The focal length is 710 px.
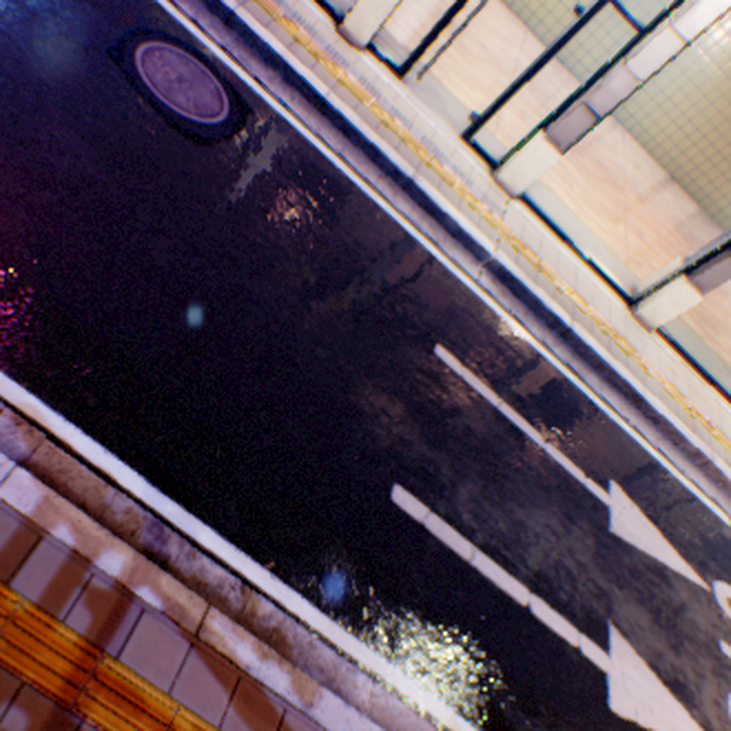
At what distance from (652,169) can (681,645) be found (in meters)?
12.0

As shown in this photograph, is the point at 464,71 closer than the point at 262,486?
No

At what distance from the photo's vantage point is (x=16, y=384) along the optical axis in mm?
4138

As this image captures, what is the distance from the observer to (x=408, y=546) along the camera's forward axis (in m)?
5.74

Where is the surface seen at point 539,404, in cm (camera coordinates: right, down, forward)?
(190, 49, 845)

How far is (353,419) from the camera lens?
6.13 m

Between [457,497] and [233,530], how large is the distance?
252 centimetres

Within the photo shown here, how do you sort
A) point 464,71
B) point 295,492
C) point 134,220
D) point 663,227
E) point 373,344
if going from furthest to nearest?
1. point 663,227
2. point 464,71
3. point 373,344
4. point 134,220
5. point 295,492

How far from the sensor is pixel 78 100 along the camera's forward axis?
5968mm

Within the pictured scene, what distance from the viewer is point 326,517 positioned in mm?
5305

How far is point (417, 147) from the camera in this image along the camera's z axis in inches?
373

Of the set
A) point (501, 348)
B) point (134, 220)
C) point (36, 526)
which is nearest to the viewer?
point (36, 526)

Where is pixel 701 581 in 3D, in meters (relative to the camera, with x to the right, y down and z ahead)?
(3.80, 2.56, 8.74)

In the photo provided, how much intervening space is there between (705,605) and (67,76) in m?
8.60

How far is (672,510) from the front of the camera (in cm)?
923

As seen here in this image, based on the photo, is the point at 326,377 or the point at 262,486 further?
the point at 326,377

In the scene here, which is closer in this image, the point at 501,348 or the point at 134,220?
the point at 134,220

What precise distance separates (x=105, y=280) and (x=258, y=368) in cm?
137

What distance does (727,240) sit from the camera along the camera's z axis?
1058cm

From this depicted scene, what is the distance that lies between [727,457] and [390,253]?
6002mm

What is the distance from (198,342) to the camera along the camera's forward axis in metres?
5.38

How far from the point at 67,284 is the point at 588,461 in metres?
6.10

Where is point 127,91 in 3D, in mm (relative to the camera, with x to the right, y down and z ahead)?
(-2214, -2478, 6484)
